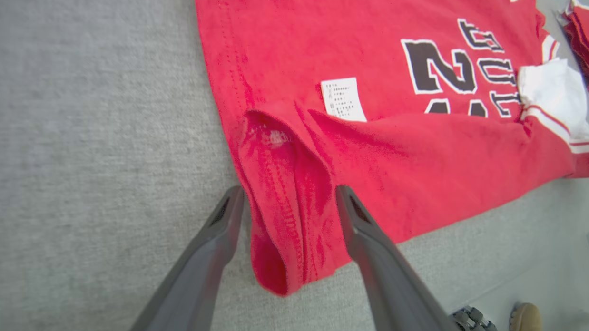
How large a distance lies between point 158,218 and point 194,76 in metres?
0.07

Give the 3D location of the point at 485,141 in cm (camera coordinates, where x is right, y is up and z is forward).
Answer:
(15.8, 2.0, 18.6)

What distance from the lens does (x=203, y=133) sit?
0.382 feet

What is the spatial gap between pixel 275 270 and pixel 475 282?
17.0 centimetres

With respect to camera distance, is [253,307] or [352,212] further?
[253,307]

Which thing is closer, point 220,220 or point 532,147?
point 220,220

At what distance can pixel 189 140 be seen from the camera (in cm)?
11.4

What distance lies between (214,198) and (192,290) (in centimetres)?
5.7

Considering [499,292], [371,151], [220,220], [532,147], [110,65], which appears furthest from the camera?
[532,147]

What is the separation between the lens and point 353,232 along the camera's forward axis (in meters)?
0.08

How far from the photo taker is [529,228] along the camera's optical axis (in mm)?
211

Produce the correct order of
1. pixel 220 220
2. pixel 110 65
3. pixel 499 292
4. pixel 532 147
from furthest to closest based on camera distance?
pixel 532 147, pixel 499 292, pixel 110 65, pixel 220 220

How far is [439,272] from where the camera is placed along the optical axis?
163mm

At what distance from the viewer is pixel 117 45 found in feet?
0.36

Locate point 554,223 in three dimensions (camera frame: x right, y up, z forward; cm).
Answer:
(28.2, -6.3, 23.2)

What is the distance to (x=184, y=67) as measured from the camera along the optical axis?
0.391 ft

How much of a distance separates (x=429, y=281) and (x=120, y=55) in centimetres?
23.0

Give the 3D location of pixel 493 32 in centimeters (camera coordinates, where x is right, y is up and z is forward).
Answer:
(20.4, 13.7, 23.2)

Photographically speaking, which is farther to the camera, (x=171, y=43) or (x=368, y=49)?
(x=368, y=49)

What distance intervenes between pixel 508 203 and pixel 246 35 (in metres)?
0.26

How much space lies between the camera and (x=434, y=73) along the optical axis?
0.18m

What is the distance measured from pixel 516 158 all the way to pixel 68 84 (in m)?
0.32

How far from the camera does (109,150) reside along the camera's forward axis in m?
0.10
